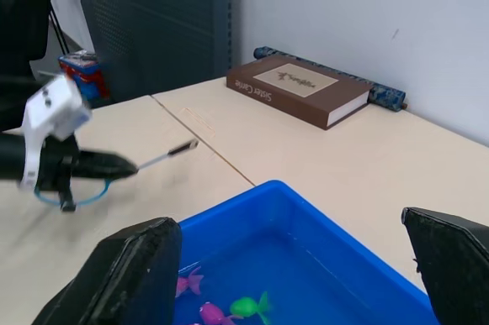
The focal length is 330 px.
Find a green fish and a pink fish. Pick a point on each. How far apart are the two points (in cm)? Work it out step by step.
Green fish: at (246, 306), depth ≈ 29.1 cm
Pink fish: at (212, 315), depth ≈ 27.9 cm
Difference in the image plane ≈ 2.8 cm
Depth difference = 29.1 − 27.9 = 1.2 cm
Distance = √(difference in the image plane² + depth difference²) = √(2.8² + 1.2²) = 3.0 cm
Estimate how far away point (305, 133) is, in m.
0.580
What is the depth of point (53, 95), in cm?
27.9
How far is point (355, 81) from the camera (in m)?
0.695
